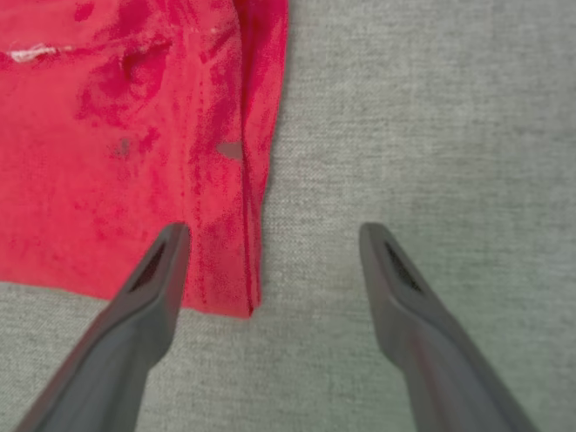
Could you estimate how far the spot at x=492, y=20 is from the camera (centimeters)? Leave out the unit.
12.7
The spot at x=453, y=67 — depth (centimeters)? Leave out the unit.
12.8
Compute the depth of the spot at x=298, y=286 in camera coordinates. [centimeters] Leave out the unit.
13.2
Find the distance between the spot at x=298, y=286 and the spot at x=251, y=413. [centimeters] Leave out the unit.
4.3
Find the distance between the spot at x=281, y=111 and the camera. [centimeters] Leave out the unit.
13.3
